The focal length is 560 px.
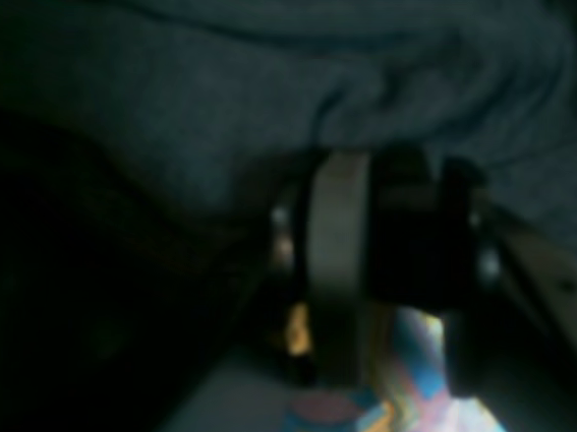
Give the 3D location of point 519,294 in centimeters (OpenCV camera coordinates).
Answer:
(3.3, 1.1, 7.4)

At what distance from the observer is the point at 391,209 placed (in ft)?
0.322

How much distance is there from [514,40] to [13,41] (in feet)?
0.313

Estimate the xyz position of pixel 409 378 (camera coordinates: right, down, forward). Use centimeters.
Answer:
(2.9, 3.9, 12.8)

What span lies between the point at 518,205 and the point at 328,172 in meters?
0.044

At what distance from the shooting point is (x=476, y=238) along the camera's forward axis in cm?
8.2

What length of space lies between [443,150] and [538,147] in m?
0.021

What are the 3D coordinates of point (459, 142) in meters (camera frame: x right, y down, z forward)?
(0.036, -0.015, 0.113)

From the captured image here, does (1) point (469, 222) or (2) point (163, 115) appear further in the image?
(2) point (163, 115)

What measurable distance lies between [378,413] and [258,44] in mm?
86

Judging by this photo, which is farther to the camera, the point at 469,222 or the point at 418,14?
the point at 418,14

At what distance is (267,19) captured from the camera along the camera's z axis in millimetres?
112

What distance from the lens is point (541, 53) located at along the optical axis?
0.363 feet

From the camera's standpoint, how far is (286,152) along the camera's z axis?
0.371 ft

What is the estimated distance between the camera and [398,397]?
0.423 feet

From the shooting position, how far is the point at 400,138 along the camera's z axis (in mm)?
112

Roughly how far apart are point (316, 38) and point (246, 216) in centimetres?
3.8

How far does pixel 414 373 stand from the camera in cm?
12.8

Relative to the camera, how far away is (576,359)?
0.059m

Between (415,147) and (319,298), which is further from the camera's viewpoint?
(415,147)

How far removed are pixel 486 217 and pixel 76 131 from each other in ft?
0.251
